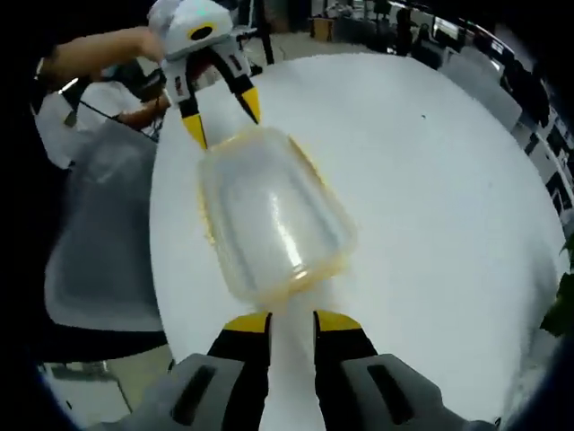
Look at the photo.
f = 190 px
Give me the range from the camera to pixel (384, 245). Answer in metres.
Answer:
0.199
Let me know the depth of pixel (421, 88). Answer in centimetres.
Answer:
37.2
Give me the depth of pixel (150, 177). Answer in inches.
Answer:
13.0
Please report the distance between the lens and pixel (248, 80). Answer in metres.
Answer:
0.180
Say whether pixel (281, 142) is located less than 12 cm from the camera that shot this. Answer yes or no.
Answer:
No
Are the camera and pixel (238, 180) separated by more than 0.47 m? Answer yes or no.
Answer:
No
